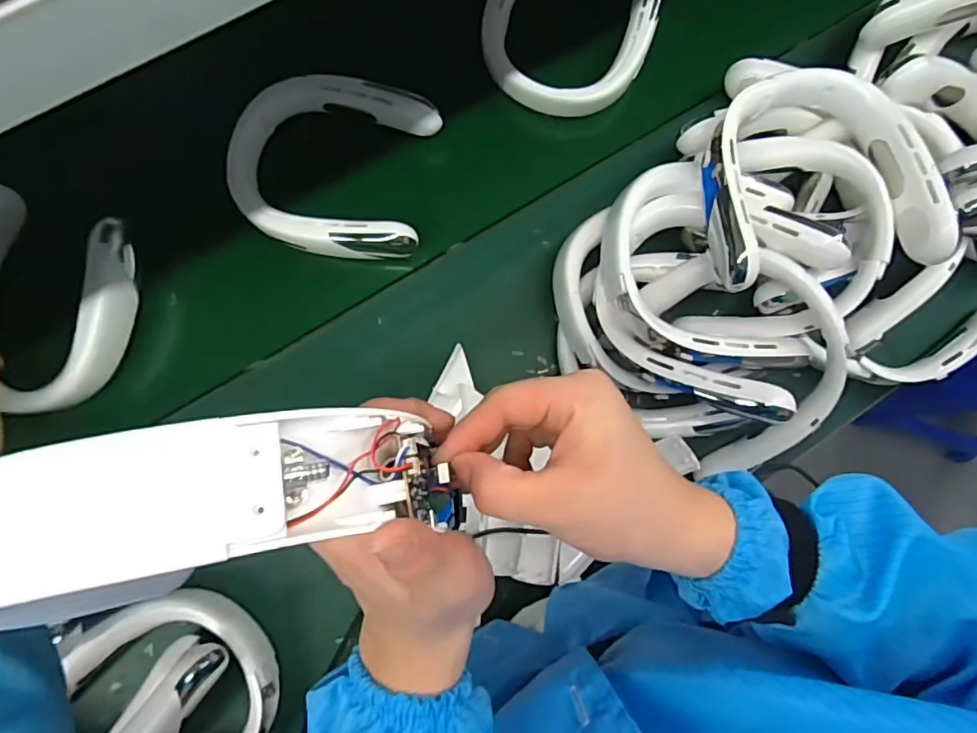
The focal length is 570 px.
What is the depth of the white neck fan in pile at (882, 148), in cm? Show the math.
Opposite edges: (708, 223), (958, 223)
True span ≈ 22.1 cm
Span in the image = 958 − 708 = 250 px
Depth = focal length × true span / span in the image = 570 × 22.1 / 250 = 50.4 cm
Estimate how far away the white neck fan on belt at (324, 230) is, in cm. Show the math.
Opposite edges: (234, 128), (441, 128)
True span ≈ 21.9 cm
Span in the image = 441 − 234 = 207 px
Depth = focal length × true span / span in the image = 570 × 21.9 / 207 = 60.3 cm
